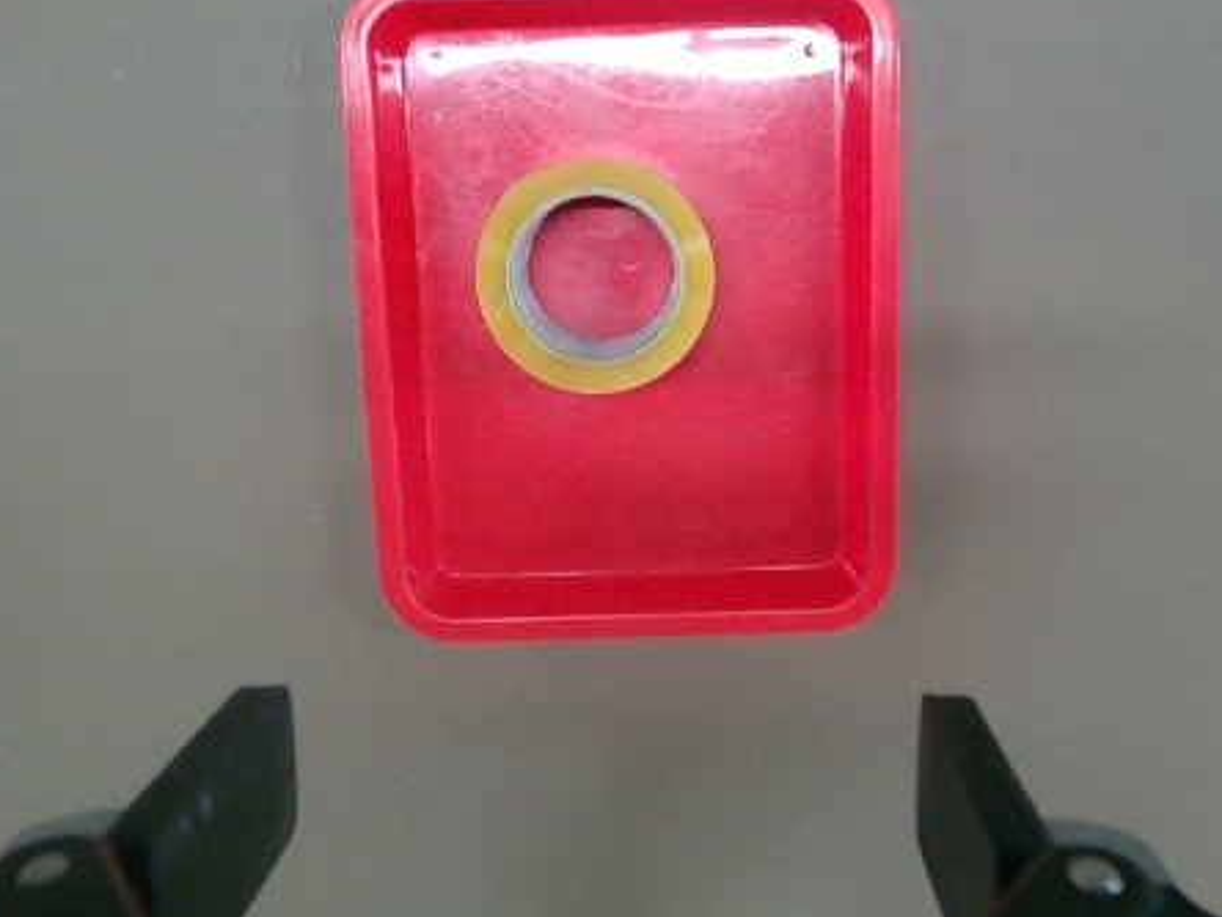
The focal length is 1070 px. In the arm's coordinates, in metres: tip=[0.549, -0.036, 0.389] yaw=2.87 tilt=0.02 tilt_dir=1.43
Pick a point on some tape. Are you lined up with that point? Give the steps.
Tape: at (601, 367)
Spot straight below the gripper: (655, 363)
Gap right in the picture ~ -0.026 m
Gap up in the picture ~ -0.001 m
Picture right, in the arm's axes = (cos(yaw), sin(yaw)) = (cos(2.87), sin(2.87)) = (-0.963, 0.268)
Picture up, in the arm's axes = (-sin(yaw), cos(yaw)) = (-0.268, -0.963)
Move = gap right * picture right + gap up * picture up = -0.026 * (-0.963, 0.268) + (-0.001) * (-0.268, -0.963) = (0.025, -0.006) m
New position = tip + move = (0.549, -0.036) + (0.025, -0.006) = (0.574, -0.042) m
Distance to move = sqrt(0.025**2 + (-0.006)**2) = 0.026 m
Lined up (within 0.02 m)? 0.026 >= 0.02, so no
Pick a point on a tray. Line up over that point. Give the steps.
Tray: at (623, 497)
Spot straight below the gripper: (655, 363)
Gap right in the picture ~ -0.019 m
Gap up in the picture ~ -0.079 m
Picture right, in the arm's axes = (cos(yaw), sin(yaw)) = (cos(2.87), sin(2.87)) = (-0.963, 0.268)
Picture up, in the arm's axes = (-sin(yaw), cos(yaw)) = (-0.268, -0.963)
Move = gap right * picture right + gap up * picture up = -0.019 * (-0.963, 0.268) + (-0.079) * (-0.268, -0.963) = (0.039, 0.071) m
New position = tip + move = (0.549, -0.036) + (0.039, 0.071) = (0.588, 0.035) m
Distance to move = sqrt(0.039**2 + 0.071**2) = 0.081 m
Lined up already (within 0.02 m)? 0.081 >= 0.02, so no
